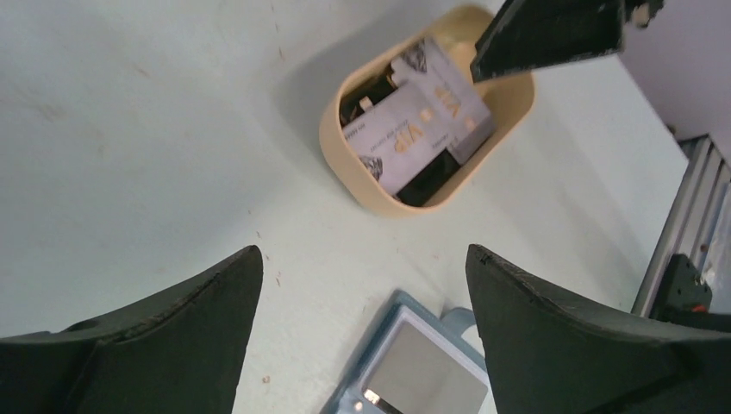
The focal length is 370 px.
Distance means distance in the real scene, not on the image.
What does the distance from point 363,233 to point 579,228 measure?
0.773 feet

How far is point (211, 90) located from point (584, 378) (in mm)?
239

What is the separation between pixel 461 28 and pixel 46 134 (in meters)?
0.286

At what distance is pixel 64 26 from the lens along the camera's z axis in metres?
0.203

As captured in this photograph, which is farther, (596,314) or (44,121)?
(44,121)

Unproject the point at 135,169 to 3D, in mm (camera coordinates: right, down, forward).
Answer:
(-130, -22, 206)

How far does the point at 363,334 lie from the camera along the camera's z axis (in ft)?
0.809

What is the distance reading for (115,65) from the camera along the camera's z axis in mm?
211

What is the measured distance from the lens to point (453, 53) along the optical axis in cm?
30.4

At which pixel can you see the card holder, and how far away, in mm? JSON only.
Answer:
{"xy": [405, 366], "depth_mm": 240}

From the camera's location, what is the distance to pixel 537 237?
1.099 ft

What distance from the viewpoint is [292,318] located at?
0.229 m

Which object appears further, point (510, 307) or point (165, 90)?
point (165, 90)

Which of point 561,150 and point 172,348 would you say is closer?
point 172,348

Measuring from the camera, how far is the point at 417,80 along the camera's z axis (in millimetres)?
279

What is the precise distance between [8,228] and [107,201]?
0.042m

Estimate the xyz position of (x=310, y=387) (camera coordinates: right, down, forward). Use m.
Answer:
(-0.035, 0.110, 0.226)

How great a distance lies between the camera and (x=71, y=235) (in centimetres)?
18.8
